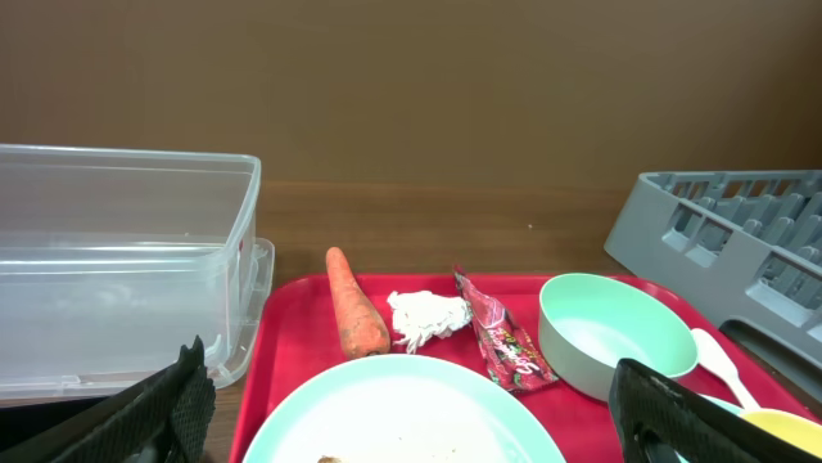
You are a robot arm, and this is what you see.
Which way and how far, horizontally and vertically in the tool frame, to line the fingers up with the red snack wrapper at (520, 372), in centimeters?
right 8.5 cm; down 16.8 cm

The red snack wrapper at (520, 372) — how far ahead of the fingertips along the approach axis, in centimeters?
approximately 17.2 cm

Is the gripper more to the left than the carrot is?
no

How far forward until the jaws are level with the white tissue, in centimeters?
approximately 20.4 cm

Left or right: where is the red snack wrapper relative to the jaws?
right

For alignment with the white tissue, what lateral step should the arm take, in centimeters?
right 1.4 cm

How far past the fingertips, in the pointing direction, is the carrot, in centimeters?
approximately 17.9 cm

